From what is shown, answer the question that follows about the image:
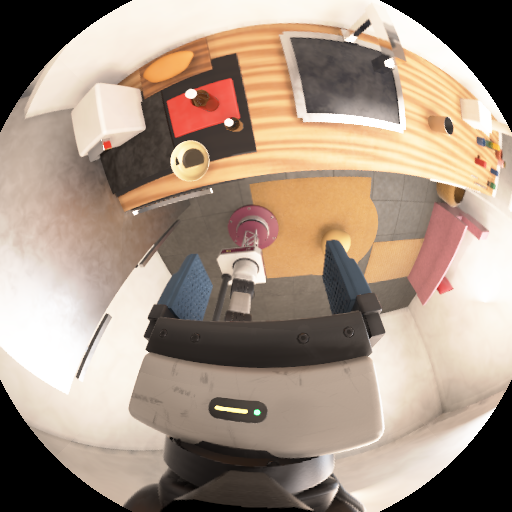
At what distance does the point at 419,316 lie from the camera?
7.526 ft

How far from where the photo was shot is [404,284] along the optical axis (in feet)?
7.619

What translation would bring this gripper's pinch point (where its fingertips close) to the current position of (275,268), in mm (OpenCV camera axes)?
(251, 156, 2107)

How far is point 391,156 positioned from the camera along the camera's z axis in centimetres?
55.3

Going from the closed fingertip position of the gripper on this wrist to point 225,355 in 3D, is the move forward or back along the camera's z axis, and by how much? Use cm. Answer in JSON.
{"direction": "back", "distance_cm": 7.6}

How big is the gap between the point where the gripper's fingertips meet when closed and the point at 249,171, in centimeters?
68.9

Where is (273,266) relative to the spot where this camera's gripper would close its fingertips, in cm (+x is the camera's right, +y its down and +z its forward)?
(22.3, 12.9, 208.7)

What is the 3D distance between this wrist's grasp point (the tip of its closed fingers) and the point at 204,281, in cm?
4.9

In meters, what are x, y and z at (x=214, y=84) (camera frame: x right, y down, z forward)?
(-0.166, -0.687, 0.425)

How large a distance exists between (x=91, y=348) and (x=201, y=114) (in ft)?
4.097

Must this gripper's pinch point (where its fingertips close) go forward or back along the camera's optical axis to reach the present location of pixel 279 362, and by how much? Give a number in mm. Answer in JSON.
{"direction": "back", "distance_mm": 81}

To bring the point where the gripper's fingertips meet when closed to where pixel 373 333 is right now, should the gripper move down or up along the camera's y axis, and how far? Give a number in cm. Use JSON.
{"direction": "down", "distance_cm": 2.5}

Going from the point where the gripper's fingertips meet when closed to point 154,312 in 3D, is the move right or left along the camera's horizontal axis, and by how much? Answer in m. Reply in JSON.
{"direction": "left", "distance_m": 0.063}

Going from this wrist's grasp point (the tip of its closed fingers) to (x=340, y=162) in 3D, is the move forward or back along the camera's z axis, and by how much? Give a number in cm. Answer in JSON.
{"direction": "forward", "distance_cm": 49.9}

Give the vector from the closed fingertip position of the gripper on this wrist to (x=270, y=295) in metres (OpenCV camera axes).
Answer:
(0.220, 0.605, 2.471)

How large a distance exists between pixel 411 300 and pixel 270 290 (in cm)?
330.9

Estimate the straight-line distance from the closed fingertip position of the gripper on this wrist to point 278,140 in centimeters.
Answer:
69.0

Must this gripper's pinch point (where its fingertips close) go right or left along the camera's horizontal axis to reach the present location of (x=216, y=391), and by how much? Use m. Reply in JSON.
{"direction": "left", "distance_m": 0.018}

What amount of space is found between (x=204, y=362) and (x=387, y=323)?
4.077m

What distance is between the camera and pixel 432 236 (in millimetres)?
1508
